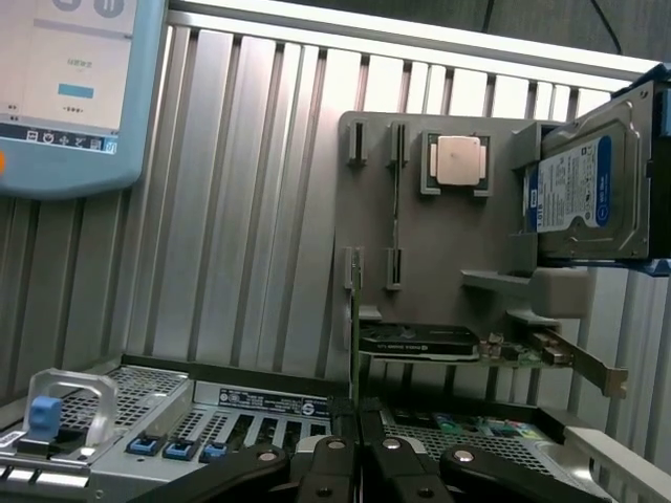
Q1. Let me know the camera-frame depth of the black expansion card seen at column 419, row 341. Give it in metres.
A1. 0.303 meters

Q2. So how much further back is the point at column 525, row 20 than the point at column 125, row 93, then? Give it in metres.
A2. 0.924 meters

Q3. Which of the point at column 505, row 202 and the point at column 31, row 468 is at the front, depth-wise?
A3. the point at column 31, row 468

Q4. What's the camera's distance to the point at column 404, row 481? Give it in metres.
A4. 0.088 meters

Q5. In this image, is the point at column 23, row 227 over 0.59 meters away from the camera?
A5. no

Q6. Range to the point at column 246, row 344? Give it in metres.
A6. 0.372 meters

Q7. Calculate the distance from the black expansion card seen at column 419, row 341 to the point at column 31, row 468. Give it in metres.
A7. 0.242 meters

